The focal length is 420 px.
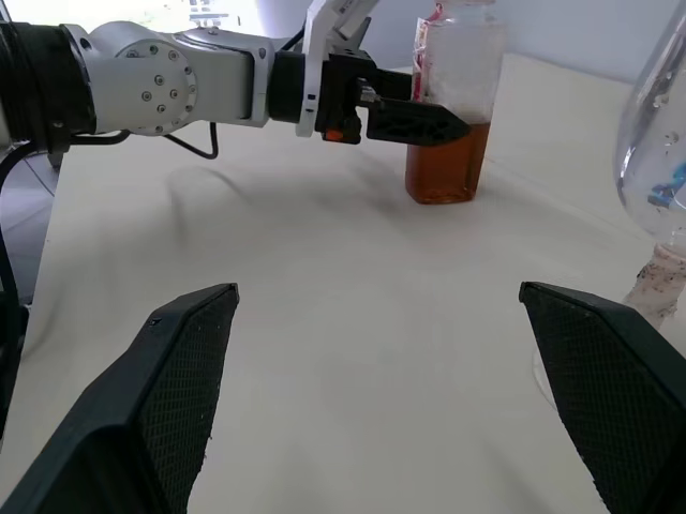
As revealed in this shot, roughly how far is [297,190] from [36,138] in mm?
186

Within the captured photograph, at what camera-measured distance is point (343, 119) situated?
0.953 ft

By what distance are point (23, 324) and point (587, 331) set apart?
0.931ft

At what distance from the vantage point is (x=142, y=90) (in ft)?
0.808

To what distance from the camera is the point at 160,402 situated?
63 millimetres

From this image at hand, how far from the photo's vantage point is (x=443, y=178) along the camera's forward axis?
328mm

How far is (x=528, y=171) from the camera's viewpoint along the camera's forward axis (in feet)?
1.228

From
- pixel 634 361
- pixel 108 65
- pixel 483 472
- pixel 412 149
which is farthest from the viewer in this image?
pixel 412 149

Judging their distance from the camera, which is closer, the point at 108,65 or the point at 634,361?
the point at 634,361

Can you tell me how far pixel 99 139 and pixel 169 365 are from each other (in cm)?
25.4

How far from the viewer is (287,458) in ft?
0.562

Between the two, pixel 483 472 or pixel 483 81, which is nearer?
pixel 483 472

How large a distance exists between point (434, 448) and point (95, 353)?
0.595 feet

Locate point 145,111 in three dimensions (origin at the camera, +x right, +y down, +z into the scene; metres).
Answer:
(-0.118, -0.089, 0.254)

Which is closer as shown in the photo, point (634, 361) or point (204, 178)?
point (634, 361)

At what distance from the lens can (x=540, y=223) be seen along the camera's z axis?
0.307 meters

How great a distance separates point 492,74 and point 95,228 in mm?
312

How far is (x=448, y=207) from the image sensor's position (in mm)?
327

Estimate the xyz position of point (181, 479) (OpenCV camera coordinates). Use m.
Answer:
(-0.026, 0.036, 0.069)

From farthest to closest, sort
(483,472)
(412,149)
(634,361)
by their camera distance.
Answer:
(412,149), (483,472), (634,361)

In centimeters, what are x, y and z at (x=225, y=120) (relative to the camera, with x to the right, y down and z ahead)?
(-7.7, -9.4, 28.5)

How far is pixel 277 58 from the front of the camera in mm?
274
